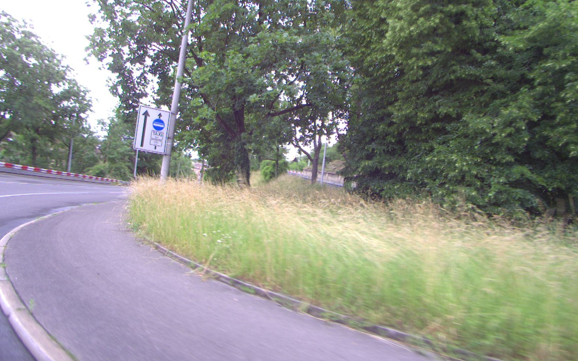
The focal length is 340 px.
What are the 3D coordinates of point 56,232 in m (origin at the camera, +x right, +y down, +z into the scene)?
(-5.00, 1.08, 7.12)

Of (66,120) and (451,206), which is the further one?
(66,120)

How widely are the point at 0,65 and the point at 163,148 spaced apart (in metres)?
25.2

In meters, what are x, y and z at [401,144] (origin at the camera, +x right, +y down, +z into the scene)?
(4.39, -1.33, 13.67)

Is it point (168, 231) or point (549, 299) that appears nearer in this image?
point (549, 299)

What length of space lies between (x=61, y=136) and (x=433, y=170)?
45.5 meters

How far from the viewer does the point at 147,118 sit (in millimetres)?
13870

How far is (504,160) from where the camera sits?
32.7ft

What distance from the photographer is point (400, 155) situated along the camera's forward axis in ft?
45.4

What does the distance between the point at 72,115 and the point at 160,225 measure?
3801 cm

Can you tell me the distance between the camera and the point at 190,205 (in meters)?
6.65

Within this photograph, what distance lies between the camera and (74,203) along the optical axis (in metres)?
14.7

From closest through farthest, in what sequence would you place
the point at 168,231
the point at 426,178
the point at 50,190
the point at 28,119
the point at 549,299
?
1. the point at 549,299
2. the point at 168,231
3. the point at 426,178
4. the point at 50,190
5. the point at 28,119

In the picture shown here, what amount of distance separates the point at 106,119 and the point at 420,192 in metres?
56.7

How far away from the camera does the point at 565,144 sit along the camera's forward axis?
29.6ft

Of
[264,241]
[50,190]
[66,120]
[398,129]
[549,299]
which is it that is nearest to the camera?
[549,299]

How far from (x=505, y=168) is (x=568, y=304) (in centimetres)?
701

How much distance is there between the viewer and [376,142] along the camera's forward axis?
45.9 feet

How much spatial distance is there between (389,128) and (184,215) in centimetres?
942

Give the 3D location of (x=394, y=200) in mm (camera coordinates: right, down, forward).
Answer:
(3482, 634, 11542)

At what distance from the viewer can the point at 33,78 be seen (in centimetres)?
3003

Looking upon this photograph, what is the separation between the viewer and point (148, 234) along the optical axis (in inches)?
306

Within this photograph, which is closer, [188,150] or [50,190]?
[50,190]
